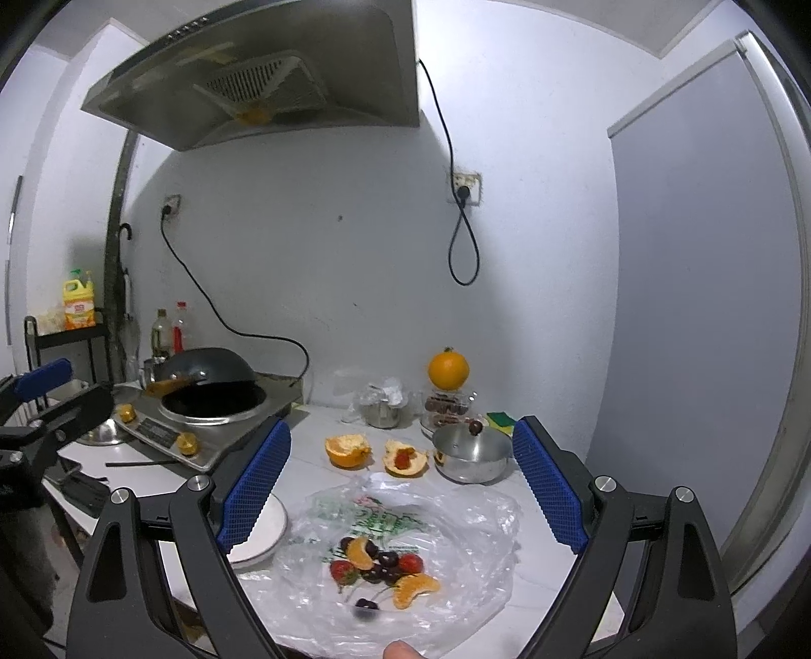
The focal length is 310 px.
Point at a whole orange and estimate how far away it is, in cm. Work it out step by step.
Pixel: (449, 369)
Edges: (437, 354), (460, 387)
Span in the image = √((460 - 437)² + (387 - 354)²) = 40 px
Actual span ≈ 9.2 cm
Depth = focal length · actual span / span in the image = 310 · 9.2 / 40 = 71.3 cm
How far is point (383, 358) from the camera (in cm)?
84.9
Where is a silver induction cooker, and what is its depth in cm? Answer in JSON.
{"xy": [221, 417], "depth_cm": 52.5}
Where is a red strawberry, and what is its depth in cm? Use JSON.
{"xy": [409, 563], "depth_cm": 30.8}
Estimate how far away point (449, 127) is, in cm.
75.0
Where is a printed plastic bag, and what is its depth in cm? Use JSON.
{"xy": [463, 532], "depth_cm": 35.3}
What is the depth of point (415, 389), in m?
0.85
